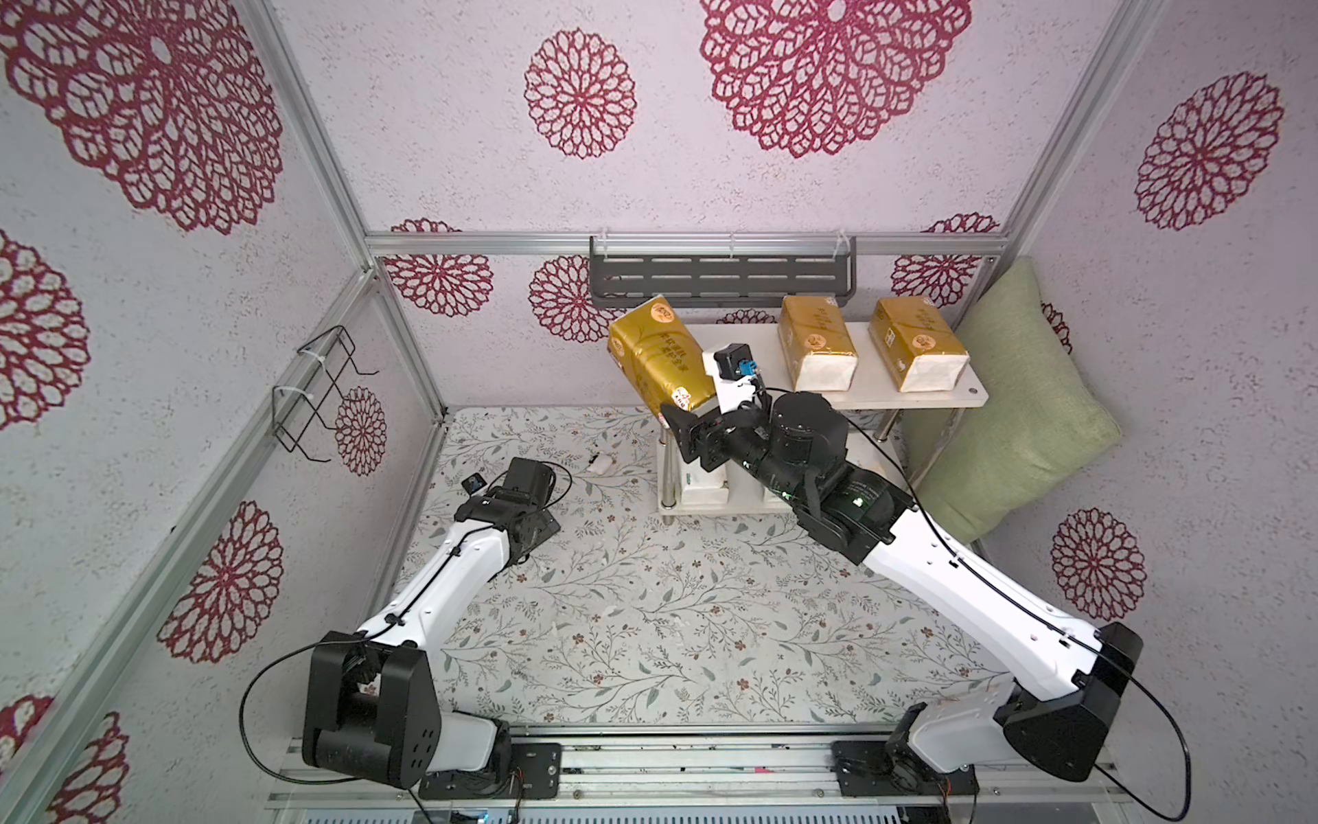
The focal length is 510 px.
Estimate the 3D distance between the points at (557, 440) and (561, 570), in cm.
33.7
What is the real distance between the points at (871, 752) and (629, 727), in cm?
36.9
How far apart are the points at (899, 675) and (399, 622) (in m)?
0.773
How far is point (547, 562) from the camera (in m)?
0.982
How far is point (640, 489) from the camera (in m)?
1.090
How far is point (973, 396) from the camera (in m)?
0.773
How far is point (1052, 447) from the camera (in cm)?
73.1
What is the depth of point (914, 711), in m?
0.686
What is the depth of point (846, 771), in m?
0.750
